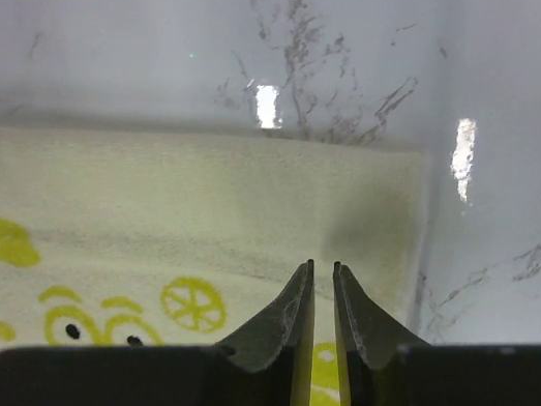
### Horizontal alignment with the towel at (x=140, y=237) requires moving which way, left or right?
Left.

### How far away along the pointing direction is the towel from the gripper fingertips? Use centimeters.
Around 3.6 centimeters.

